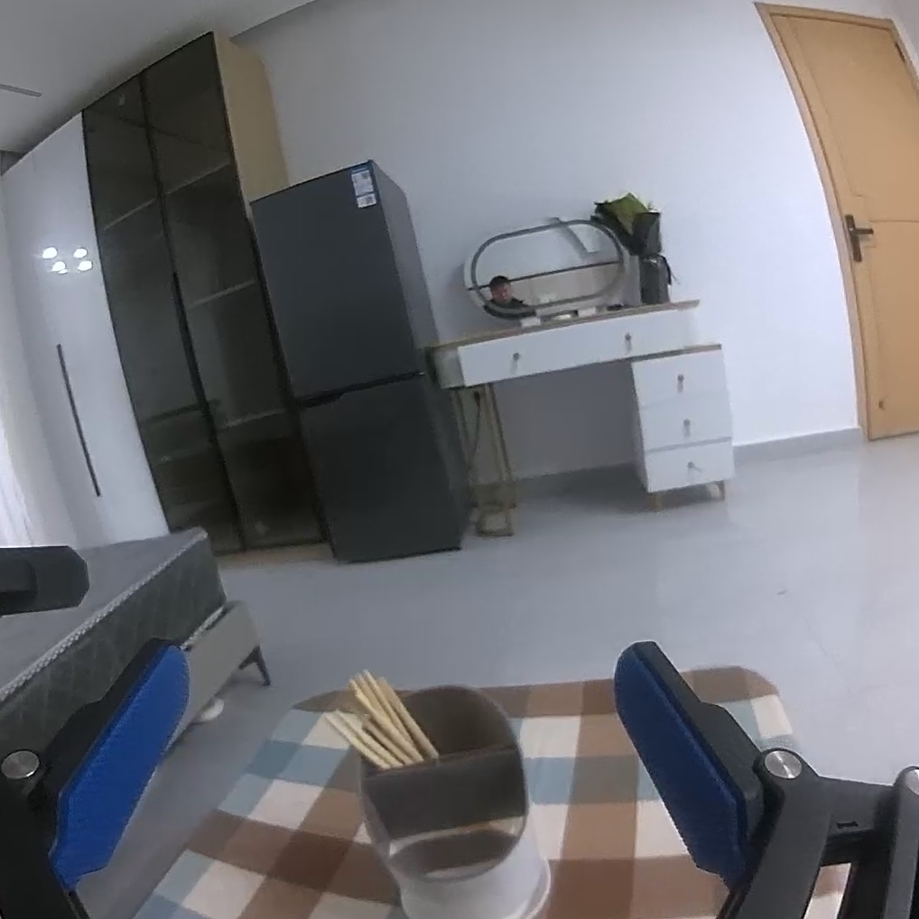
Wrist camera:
Question: Would the fridge go between two walls 0.2 metres apart? Write 1 for yes and 0 for no.
Answer: 0

Question: Depth estimate for the fridge, please. (Unit: m)
Answer: It's about 1.79 metres away.

